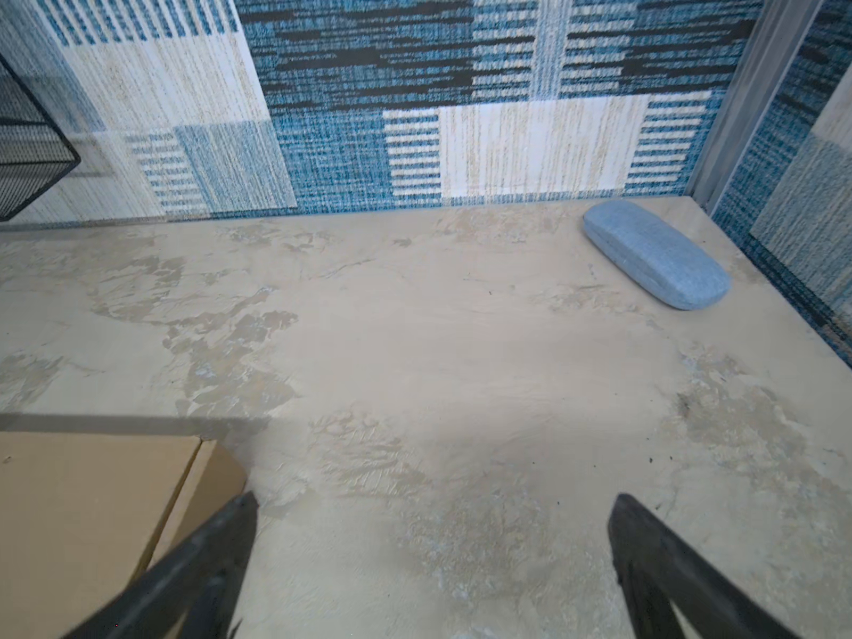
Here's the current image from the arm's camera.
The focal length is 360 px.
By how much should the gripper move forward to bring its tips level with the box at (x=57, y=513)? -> 7.0 centimeters
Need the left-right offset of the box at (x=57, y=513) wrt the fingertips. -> 20.3 centimeters left
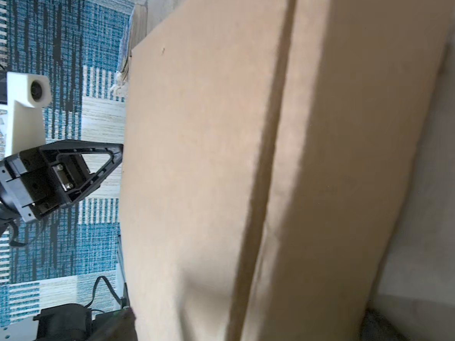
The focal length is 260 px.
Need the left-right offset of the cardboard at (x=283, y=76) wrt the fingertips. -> 0.9 centimeters right
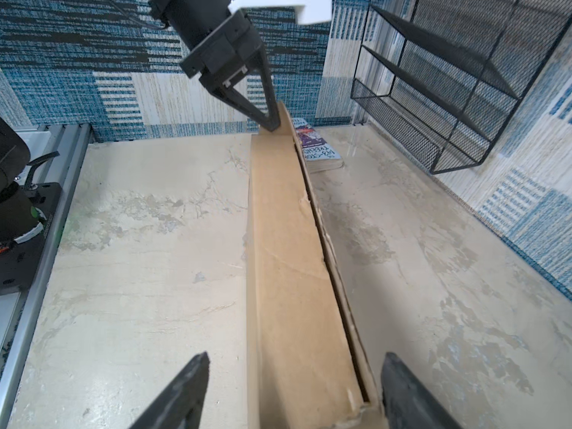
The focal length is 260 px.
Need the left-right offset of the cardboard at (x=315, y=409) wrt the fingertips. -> 1.0 centimeters right
